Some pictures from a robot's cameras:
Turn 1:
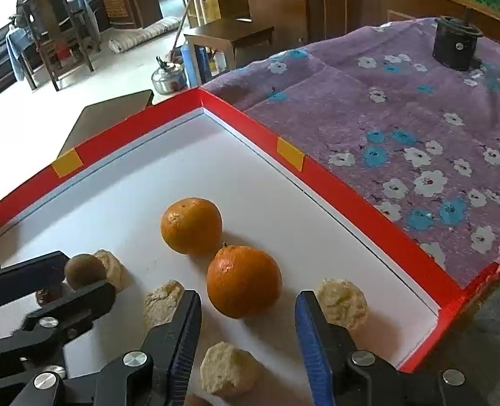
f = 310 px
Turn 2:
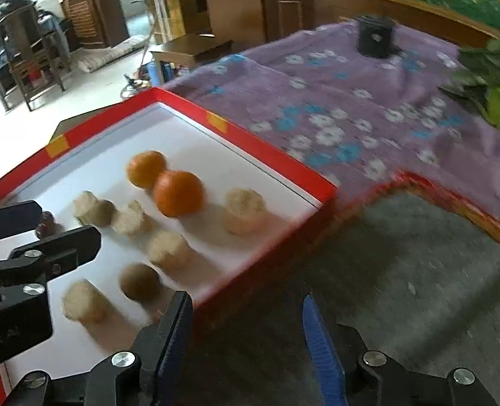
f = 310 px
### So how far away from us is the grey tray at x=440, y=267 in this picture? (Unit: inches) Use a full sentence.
From where the picture was taken, the grey tray at x=440, y=267 is about 6.9 in away.

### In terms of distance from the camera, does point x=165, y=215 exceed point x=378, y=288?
Yes.

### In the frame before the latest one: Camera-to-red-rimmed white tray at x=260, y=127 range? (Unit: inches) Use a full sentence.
As far as I can tell, the red-rimmed white tray at x=260, y=127 is 8.3 in from the camera.

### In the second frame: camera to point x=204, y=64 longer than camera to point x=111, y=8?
No.

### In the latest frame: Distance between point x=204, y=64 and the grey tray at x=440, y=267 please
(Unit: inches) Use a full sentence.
The Euclidean distance from point x=204, y=64 to the grey tray at x=440, y=267 measures 52.0 in.

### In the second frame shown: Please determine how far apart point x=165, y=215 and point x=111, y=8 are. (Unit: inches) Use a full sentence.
The Euclidean distance from point x=165, y=215 to point x=111, y=8 measures 149.0 in.

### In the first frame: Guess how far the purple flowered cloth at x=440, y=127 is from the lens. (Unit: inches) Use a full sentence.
The camera is separated from the purple flowered cloth at x=440, y=127 by 9.4 in.

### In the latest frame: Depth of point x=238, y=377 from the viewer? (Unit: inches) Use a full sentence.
The scene depth at point x=238, y=377 is 5.7 in.

